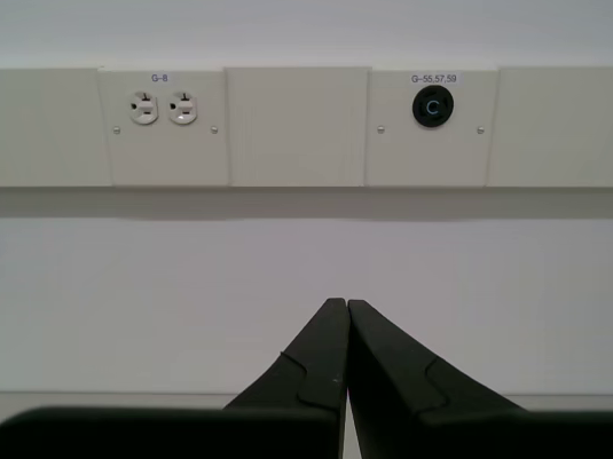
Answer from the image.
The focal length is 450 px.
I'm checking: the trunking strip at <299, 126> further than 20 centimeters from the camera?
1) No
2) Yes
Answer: 2
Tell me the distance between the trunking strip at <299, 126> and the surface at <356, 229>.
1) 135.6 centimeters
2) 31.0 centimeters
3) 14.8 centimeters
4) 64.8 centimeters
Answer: 3
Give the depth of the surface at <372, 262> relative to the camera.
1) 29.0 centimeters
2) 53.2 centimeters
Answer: 2
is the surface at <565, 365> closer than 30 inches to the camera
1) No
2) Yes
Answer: 2
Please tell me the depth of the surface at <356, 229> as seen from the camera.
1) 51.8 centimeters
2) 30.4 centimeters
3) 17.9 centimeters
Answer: 1
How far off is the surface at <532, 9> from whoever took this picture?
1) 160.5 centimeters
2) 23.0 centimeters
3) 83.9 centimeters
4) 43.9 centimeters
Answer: 4
